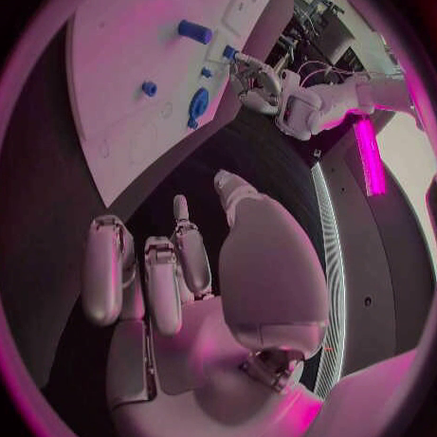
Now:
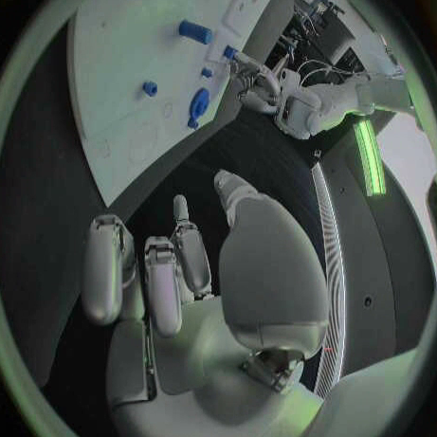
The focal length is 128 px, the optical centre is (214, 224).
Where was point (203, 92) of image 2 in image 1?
[203, 92]
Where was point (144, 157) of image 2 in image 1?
[144, 158]
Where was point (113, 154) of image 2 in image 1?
[112, 155]
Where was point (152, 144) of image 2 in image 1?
[151, 144]
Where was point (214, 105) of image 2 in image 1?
[214, 105]
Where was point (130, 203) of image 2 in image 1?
[130, 203]
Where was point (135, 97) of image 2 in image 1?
[134, 97]
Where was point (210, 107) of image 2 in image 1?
[210, 107]
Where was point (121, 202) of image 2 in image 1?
[121, 202]
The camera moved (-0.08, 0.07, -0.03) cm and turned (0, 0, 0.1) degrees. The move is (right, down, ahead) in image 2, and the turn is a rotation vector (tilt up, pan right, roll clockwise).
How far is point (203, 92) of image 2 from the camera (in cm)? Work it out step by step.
In image 1: (203, 92)
Lens distortion: small
Without the rotation = (203, 92) rotated by (0, 0, -0.1) degrees = (203, 92)
Shift in x = 203 - 203 = 0 px, too small to triangulate
Depth by eye ≈ 21.4 cm
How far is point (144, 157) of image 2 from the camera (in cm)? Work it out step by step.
In image 1: (144, 158)
Lens distortion: too large to triangulate
Depth by eye ≈ 20.1 cm
